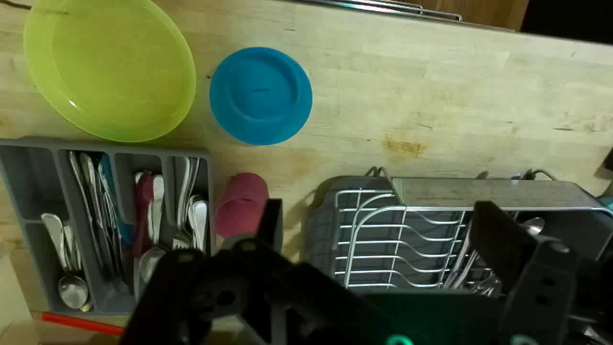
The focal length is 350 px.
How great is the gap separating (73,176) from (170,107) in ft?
0.517

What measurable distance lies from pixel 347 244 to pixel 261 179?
153mm

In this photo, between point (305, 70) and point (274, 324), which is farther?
point (305, 70)

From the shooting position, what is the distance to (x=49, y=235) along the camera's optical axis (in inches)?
20.06

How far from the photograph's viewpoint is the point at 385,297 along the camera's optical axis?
0.094m

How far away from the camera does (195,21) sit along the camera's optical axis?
1.345 feet

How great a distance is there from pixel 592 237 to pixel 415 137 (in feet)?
0.883

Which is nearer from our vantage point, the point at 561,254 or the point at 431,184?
the point at 561,254

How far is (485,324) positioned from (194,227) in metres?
0.490

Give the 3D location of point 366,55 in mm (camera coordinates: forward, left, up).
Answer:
(443, -72, 149)

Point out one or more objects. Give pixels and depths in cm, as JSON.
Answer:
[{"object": "grey cutlery tray", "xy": [28, 173], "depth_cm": 46.9}, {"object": "pink spoon", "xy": [145, 203], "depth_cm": 49.3}]

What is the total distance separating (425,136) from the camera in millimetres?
506

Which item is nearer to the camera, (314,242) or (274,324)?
(274,324)

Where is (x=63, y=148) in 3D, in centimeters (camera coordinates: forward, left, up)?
(42.9, 29.9, 3.1)

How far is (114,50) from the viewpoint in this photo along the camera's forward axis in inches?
16.36

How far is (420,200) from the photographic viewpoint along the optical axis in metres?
0.461

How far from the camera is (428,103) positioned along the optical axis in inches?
18.90

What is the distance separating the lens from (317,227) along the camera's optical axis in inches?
21.35
